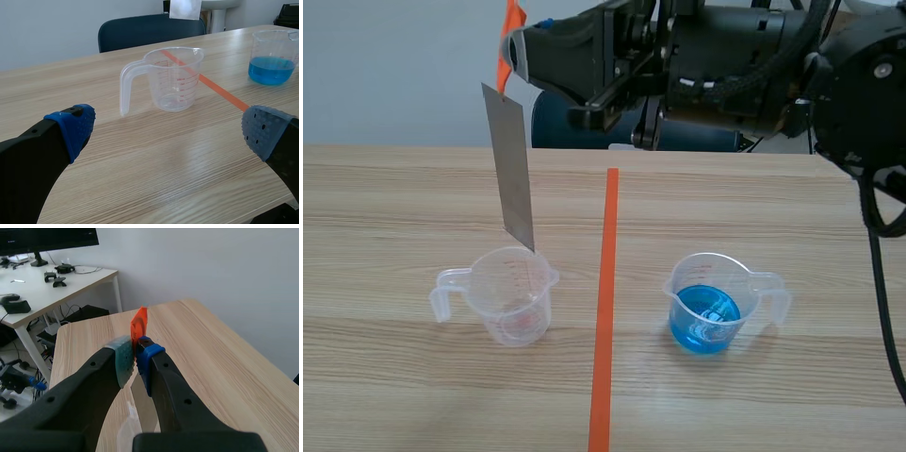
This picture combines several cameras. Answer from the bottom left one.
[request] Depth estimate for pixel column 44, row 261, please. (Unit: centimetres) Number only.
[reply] 149.2
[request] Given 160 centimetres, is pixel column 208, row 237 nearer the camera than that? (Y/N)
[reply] Y
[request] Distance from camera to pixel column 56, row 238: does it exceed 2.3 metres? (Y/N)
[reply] N
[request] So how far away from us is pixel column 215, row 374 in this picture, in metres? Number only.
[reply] 0.495
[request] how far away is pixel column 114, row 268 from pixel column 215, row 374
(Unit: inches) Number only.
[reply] 41.3
